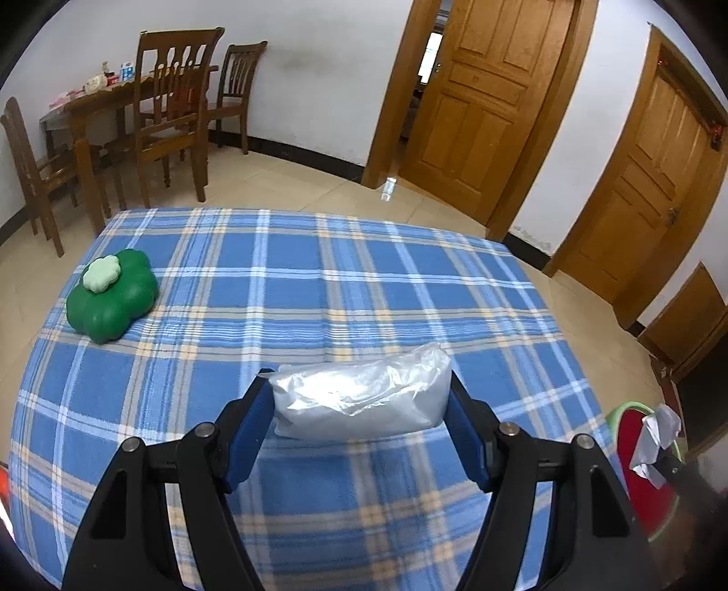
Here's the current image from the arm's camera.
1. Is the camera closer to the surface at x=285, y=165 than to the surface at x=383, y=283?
No
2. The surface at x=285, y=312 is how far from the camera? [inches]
Its depth is about 8.4 in.
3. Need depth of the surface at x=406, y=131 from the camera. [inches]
The camera is 73.3 in from the surface at x=406, y=131.
